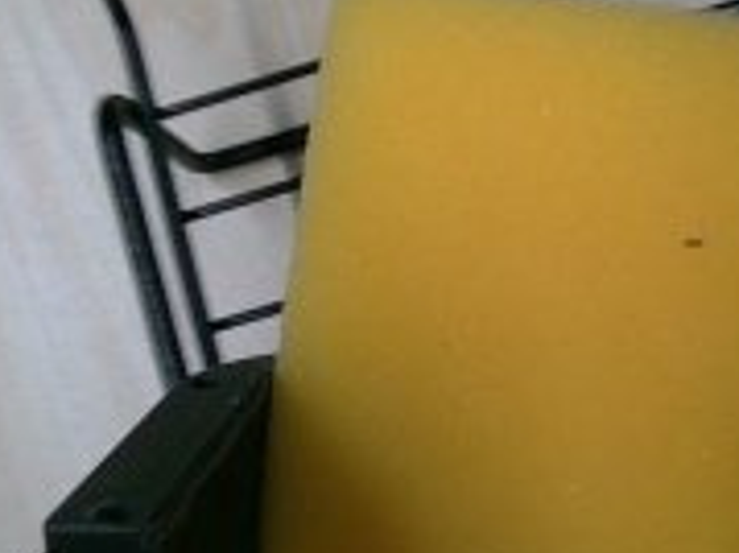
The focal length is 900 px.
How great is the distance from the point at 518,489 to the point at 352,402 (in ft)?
0.05

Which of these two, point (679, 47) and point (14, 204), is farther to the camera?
point (14, 204)

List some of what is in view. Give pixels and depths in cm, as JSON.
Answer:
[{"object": "sponge", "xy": [584, 451], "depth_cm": 7.5}]

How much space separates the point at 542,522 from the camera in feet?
0.25

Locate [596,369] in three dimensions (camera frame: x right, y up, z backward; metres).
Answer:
(0.020, -0.008, -0.076)

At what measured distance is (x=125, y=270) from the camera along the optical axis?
186mm

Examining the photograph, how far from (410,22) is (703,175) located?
3.0 cm

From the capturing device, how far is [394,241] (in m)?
0.08

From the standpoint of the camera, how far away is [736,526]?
74 millimetres

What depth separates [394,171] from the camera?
81 mm

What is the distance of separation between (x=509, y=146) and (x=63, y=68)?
0.14m

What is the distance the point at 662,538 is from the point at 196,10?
0.15m

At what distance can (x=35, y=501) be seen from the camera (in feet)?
0.60

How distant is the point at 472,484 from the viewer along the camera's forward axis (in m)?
0.08

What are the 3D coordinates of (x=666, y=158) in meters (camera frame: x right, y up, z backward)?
(0.026, 0.010, -0.077)

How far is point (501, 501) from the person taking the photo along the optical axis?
7.6 cm

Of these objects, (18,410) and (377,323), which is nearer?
(377,323)
